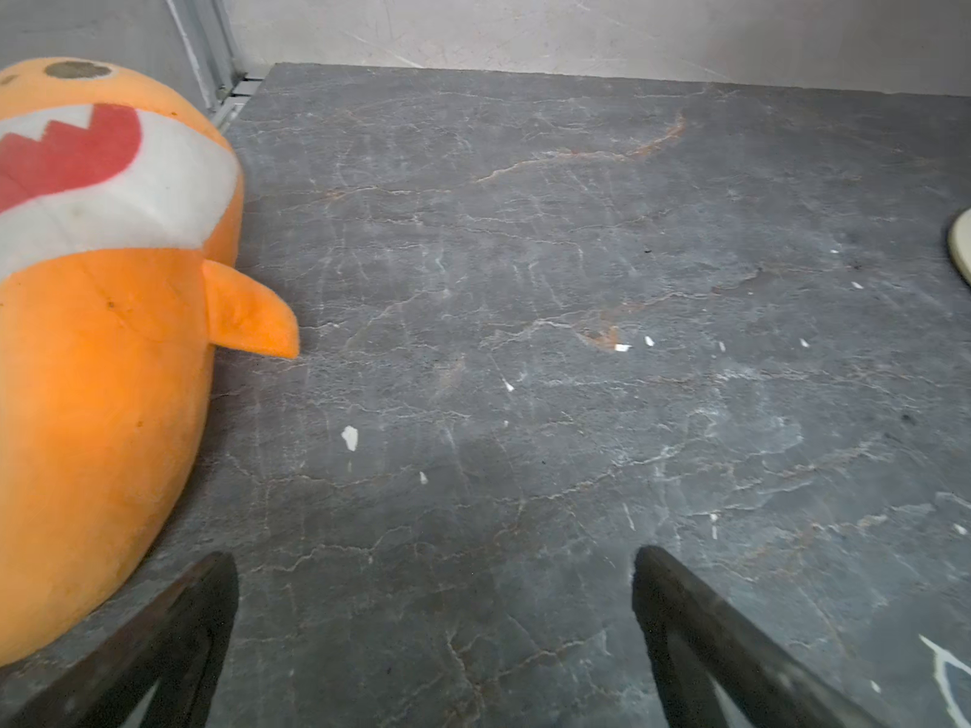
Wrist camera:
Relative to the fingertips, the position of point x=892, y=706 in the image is lower.
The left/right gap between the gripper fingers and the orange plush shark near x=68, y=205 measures 4.6 inches to the left.
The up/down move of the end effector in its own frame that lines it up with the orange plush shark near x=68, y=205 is 2.6 inches up.
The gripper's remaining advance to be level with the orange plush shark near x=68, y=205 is 2.9 inches.
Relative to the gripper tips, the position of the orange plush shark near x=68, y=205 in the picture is higher.
